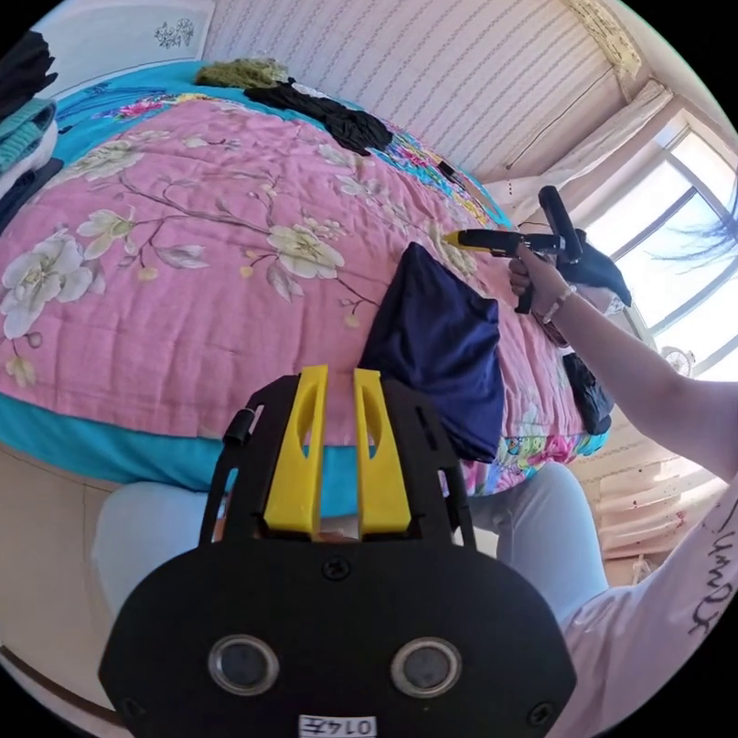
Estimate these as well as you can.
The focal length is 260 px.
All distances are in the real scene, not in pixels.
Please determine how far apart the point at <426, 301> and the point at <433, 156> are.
1.549m.
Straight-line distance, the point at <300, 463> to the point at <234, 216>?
0.333m.
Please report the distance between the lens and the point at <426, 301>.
0.408m.
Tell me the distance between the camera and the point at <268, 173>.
0.346m.
